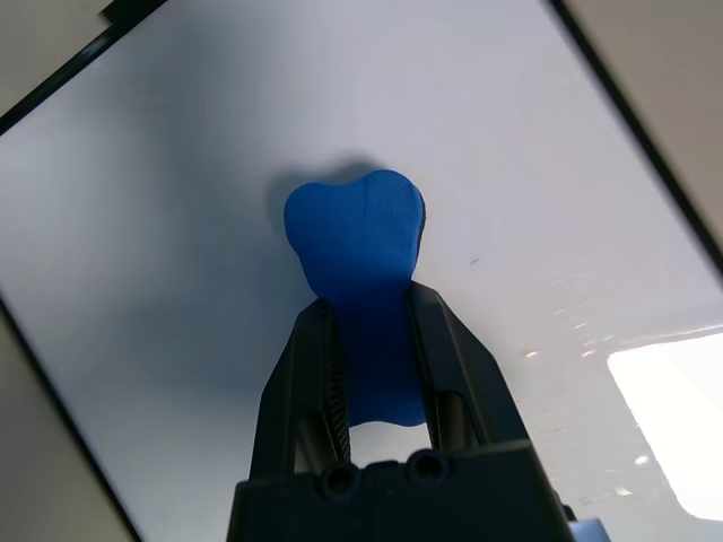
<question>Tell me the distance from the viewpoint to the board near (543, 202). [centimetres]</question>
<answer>15.3</answer>
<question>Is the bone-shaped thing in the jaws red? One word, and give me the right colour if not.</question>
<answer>Blue</answer>
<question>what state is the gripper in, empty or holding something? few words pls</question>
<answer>Closed on an object</answer>
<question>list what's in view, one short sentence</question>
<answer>A black gripper holding a blue bone-shaped object over a white, dark-edged board with a bright reflection on it.</answer>
